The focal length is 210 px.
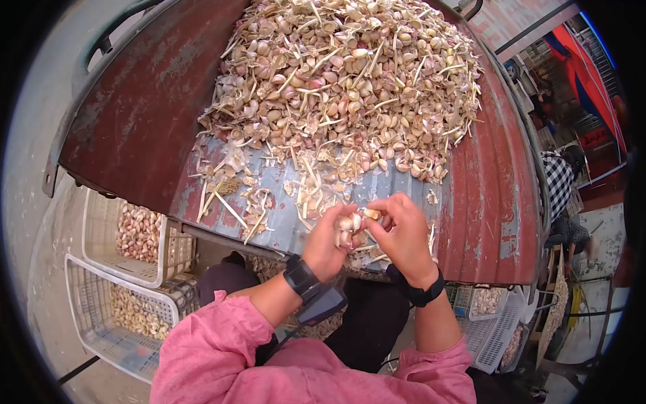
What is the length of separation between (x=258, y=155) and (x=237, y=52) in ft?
0.723

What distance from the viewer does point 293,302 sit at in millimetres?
263

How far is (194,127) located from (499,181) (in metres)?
0.609

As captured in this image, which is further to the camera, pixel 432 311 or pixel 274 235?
pixel 274 235

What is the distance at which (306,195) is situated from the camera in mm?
377

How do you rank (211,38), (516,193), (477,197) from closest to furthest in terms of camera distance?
(211,38)
(516,193)
(477,197)

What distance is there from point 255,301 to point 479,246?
1.359 feet

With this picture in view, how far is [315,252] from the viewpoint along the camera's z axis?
28.3 cm

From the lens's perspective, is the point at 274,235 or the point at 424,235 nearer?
the point at 424,235

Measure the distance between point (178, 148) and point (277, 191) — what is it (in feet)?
0.668

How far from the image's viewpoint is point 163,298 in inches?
14.59

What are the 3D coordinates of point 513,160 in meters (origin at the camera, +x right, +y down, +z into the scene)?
(0.377, -0.082, 0.277)

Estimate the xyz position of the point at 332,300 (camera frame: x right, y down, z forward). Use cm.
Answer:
(1.2, 12.6, 24.6)

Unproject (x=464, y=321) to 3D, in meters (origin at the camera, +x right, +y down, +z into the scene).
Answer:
(0.834, 0.706, 0.873)

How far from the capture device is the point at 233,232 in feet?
1.092

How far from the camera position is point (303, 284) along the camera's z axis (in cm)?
26.3

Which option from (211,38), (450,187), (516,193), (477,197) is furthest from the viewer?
(450,187)

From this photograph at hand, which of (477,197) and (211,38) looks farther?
(477,197)

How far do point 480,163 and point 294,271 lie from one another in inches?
17.80

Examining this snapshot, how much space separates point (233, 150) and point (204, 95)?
13.4cm

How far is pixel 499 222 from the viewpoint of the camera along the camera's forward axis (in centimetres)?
29.4

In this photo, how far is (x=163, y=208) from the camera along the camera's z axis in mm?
288

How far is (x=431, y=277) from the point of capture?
245 mm
